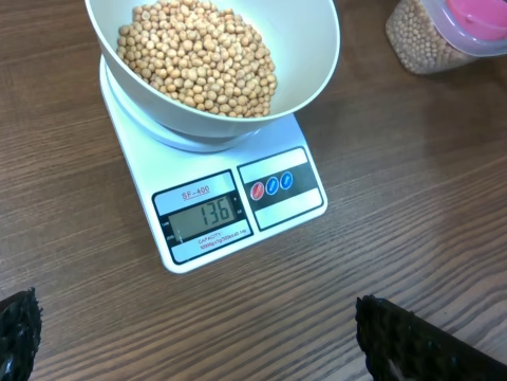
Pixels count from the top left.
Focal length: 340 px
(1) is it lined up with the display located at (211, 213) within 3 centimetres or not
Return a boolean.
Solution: false
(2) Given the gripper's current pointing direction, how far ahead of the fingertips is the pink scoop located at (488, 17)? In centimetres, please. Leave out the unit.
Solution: 31.8
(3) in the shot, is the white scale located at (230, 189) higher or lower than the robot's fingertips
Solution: higher
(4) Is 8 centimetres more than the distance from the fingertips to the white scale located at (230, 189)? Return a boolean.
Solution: false
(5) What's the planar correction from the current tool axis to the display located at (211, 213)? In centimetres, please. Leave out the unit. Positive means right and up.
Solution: 0.4, -5.9
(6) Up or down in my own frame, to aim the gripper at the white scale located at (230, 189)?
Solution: down
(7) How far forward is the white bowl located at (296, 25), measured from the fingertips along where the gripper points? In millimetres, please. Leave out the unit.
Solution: 222
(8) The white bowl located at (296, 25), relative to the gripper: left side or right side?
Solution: right
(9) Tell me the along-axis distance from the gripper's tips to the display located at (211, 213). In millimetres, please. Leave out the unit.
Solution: 159
